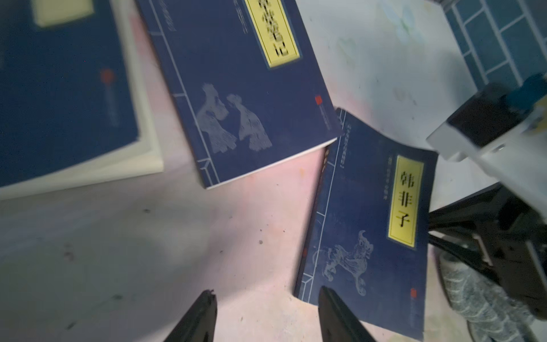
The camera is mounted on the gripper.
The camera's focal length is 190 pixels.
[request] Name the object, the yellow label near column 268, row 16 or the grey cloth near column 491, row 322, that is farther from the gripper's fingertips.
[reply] The grey cloth
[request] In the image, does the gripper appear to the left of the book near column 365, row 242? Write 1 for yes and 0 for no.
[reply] 1
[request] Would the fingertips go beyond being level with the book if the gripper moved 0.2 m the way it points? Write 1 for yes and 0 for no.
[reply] 1
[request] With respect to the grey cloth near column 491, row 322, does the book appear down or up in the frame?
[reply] Up
